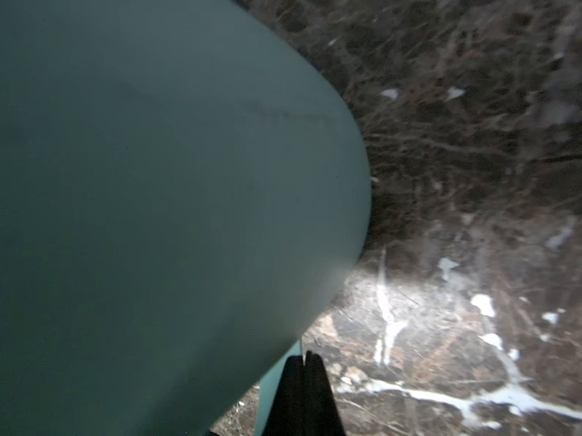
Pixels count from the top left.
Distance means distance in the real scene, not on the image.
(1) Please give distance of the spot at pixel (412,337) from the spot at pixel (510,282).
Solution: Roughly 5.7 centimetres.
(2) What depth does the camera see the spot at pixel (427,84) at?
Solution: Roughly 11.8 centimetres.
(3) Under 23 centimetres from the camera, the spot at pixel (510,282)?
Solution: Yes.
